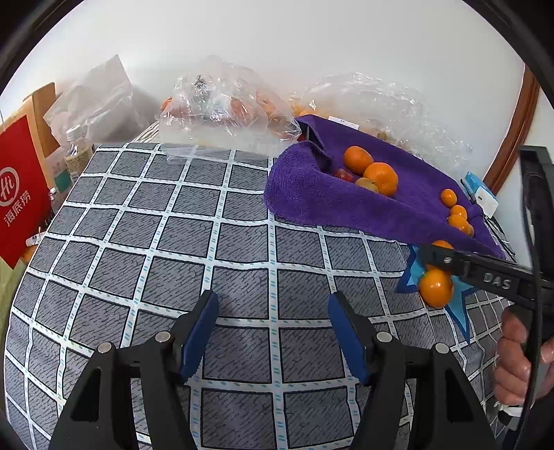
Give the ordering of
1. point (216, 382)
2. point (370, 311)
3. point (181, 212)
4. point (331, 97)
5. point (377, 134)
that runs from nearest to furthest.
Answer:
point (216, 382)
point (370, 311)
point (181, 212)
point (331, 97)
point (377, 134)

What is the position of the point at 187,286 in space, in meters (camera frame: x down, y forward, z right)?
(0.028, 0.121, -0.053)

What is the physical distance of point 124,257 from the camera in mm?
120

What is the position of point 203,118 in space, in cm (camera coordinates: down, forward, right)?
(-15.2, 22.4, -8.8)

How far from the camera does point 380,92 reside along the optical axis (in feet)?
1.040

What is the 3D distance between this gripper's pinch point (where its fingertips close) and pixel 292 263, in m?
0.028

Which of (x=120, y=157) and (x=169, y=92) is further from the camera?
(x=169, y=92)

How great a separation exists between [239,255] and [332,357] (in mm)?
89

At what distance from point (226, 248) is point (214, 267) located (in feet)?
0.058

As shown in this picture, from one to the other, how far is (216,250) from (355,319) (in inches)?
3.93

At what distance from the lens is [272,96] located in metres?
0.295

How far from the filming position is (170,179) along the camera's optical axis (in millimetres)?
177

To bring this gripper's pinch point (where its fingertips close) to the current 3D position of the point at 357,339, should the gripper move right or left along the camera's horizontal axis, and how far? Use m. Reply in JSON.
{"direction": "right", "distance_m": 0.032}

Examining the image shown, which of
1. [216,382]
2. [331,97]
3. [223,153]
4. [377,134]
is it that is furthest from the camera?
[377,134]

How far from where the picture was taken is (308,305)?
128mm

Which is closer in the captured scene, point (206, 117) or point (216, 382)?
point (216, 382)

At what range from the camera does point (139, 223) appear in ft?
0.463

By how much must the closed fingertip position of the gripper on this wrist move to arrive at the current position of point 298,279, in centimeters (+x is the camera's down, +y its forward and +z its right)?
(-0.9, 0.9, 1.6)

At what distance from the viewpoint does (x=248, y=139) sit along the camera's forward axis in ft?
0.769

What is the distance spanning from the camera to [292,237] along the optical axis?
0.533 ft

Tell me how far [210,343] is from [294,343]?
0.155ft

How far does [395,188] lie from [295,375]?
8.28 inches

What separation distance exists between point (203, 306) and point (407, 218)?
0.182 metres

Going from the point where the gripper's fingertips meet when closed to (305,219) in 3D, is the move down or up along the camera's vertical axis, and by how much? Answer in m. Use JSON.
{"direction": "up", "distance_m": 0.052}

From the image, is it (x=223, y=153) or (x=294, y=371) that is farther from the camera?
(x=223, y=153)

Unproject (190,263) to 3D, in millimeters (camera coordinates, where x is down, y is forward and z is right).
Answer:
(15, 131, -55)

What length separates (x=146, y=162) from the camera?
17.9 cm
